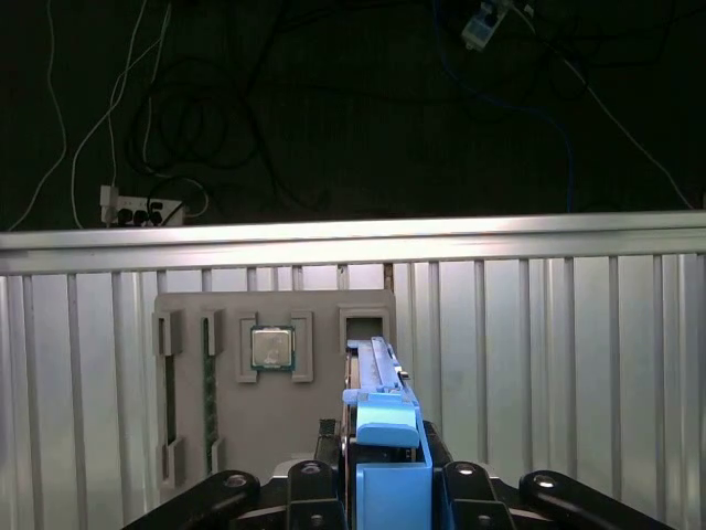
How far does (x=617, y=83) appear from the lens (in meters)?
1.216

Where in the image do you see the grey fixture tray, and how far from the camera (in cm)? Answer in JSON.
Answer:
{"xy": [277, 424], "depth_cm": 37.4}

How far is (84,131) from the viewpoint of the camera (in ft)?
4.029

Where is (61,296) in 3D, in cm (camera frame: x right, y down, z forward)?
(-25.8, 2.3, 38.2)

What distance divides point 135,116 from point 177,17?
30.2 cm

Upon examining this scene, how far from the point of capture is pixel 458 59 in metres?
1.215

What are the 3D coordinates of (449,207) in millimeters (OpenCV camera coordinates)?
(271, -179, 1227)

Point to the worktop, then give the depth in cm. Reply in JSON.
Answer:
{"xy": [552, 366], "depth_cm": 38.7}

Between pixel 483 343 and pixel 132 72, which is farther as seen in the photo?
pixel 132 72

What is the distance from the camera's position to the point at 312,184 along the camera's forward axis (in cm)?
122.4

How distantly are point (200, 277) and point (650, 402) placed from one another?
0.417 metres

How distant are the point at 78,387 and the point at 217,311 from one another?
15.1 centimetres

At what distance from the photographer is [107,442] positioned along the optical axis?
38.5cm

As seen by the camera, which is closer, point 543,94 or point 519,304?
point 519,304

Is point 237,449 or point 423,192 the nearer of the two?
point 237,449

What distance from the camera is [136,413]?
0.385m

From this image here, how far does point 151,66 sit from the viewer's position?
1.221 metres

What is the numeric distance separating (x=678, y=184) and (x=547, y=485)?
4.776 ft

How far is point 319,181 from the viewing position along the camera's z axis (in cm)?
122.3
